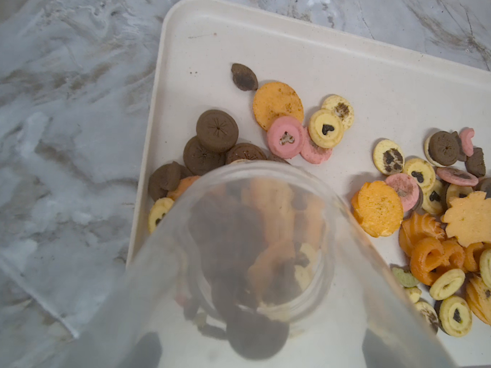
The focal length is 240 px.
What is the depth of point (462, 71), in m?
0.242
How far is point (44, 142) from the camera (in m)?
0.158
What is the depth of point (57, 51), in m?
0.167
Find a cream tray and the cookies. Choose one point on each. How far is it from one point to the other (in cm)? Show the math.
Cream tray: pixel (332, 59), depth: about 21.5 cm
Cookies: pixel (463, 228), depth: about 19.7 cm
Offset in the image plane: about 17.1 cm
Depth offset = 21.5 - 19.7 = 1.8 cm
Distance = sqrt(offset in the image plane^2 + depth offset^2) = sqrt(17.1^2 + 1.8^2) = 17.2 cm
